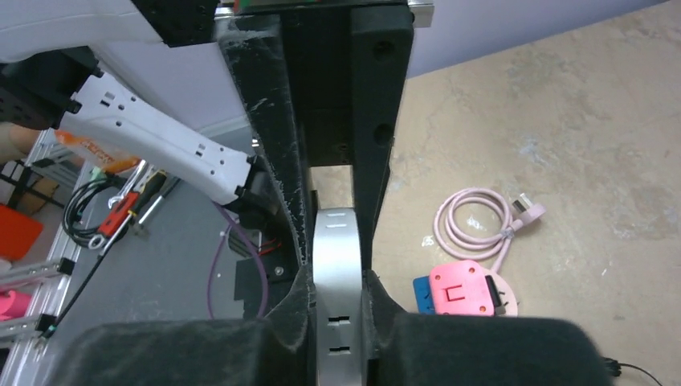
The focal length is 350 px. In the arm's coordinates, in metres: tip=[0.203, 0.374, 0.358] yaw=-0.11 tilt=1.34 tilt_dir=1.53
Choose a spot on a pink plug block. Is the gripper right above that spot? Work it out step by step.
Pink plug block: pixel (459, 289)
Spot straight below the gripper: (342, 259)
Gap right in the image: about 0.050 m
Gap up in the image: about 0.043 m (measured parallel to the ground, though from here the point appears below the landing spot)
Image right, in the arm's axes = (cos(yaw), sin(yaw)) = (cos(-0.11), sin(-0.11)) = (0.994, -0.110)
Image up, in the arm's axes = (-sin(yaw), cos(yaw)) = (0.110, 0.994)
Move = gap right * image right + gap up * image up = 0.050 * (0.994, -0.110) + 0.043 * (0.110, 0.994) = (0.054, 0.037) m
Goal = tip + move = (0.203, 0.374) + (0.054, 0.037) = (0.257, 0.411) m
Distance to move = sqrt(0.054^2 + 0.037^2) = 0.065 m
Lined up (within 0.02 m)? 0.065 >= 0.02, so no
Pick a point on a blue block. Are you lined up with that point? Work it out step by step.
Blue block: pixel (422, 285)
Spot straight below the gripper: (342, 259)
Gap right in the image: about 0.010 m
Gap up in the image: about 0.056 m (measured parallel to the ground, though from here the point appears below the landing spot)
Image right, in the arm's axes = (cos(yaw), sin(yaw)) = (cos(-0.11), sin(-0.11)) = (0.994, -0.110)
Image up, in the arm's axes = (-sin(yaw), cos(yaw)) = (0.110, 0.994)
Move = gap right * image right + gap up * image up = 0.010 * (0.994, -0.110) + 0.056 * (0.110, 0.994) = (0.016, 0.055) m
Goal = tip + move = (0.203, 0.374) + (0.016, 0.055) = (0.219, 0.429) m
Distance to move = sqrt(0.016^2 + 0.055^2) = 0.057 m
Lined up (within 0.02 m)? 0.057 >= 0.02, so no
